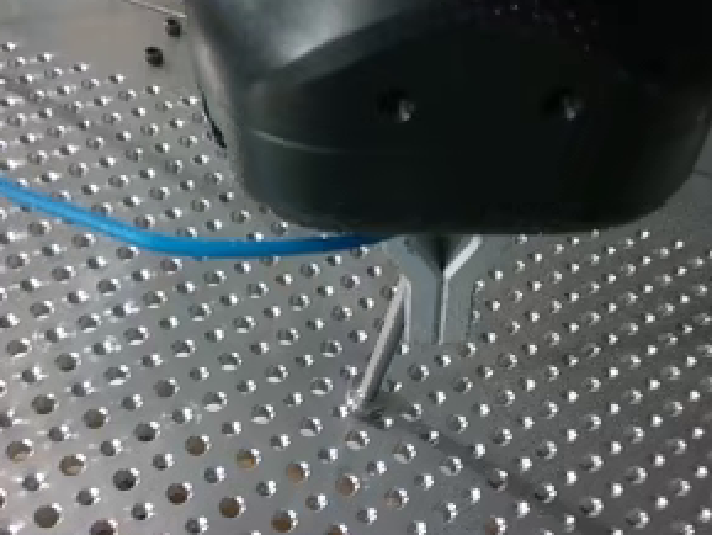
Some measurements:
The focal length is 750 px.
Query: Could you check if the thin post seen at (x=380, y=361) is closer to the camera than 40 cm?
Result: Yes.
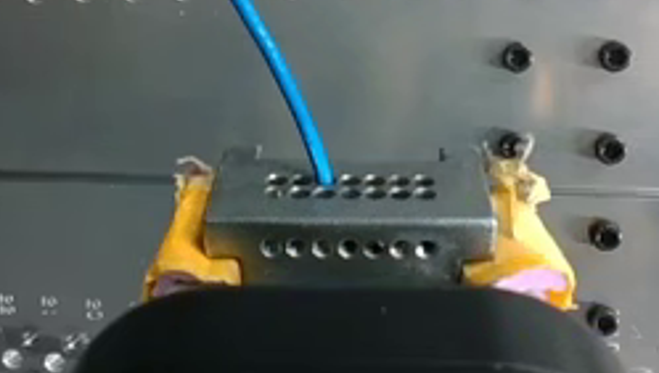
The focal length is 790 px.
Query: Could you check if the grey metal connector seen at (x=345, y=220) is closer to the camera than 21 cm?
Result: Yes.
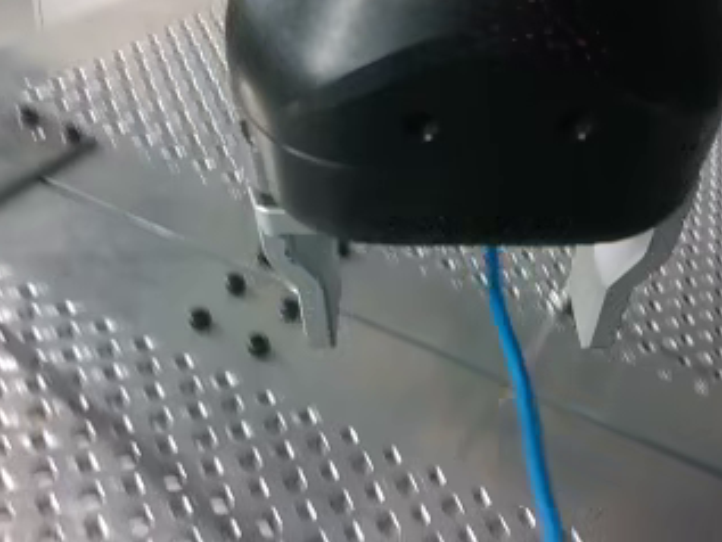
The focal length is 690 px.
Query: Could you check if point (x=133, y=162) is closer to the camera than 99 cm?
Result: Yes.
